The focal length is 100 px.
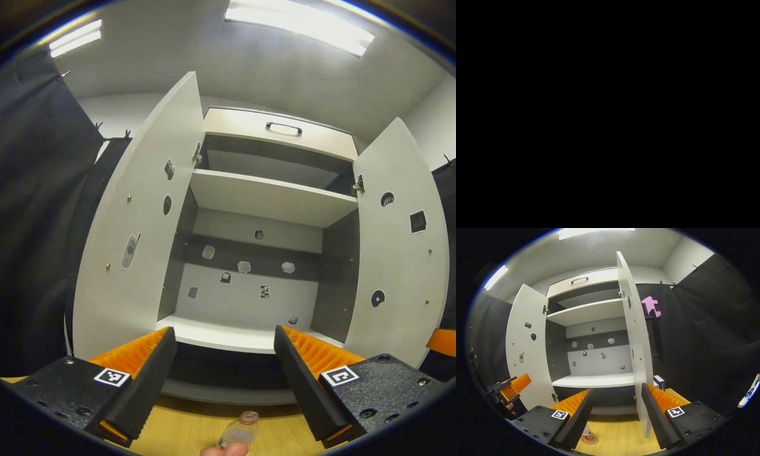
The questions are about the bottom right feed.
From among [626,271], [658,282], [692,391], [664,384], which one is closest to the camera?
[626,271]

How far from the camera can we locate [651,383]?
17.9 cm

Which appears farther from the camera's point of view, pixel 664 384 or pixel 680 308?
pixel 680 308

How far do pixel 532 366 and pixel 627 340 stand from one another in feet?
2.028

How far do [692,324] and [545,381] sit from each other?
1250 mm

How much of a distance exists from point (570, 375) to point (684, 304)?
1306 mm

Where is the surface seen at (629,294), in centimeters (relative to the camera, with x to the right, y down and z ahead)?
(5.4, -14.7, 24.1)

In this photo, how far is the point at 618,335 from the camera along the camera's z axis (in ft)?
2.352

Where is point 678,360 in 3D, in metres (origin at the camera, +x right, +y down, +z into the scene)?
(0.651, 0.194, 0.768)

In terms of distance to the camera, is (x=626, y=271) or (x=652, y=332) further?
(x=652, y=332)

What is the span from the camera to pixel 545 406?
0.363m

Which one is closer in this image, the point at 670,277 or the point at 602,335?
the point at 602,335

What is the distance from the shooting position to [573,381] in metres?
0.539

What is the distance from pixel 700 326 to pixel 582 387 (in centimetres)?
105.2

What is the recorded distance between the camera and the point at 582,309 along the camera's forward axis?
1.607 ft

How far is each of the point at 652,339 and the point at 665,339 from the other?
129 millimetres

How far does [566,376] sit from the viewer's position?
67.2cm

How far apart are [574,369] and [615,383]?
1.402 ft

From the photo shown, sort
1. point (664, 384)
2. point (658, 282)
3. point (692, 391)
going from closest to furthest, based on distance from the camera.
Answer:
point (664, 384) → point (692, 391) → point (658, 282)

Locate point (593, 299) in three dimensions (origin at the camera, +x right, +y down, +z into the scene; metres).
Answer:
(-0.109, -0.341, 0.661)

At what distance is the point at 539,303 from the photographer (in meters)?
0.427

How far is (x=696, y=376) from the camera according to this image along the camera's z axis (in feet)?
2.103

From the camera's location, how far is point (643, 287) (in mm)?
921
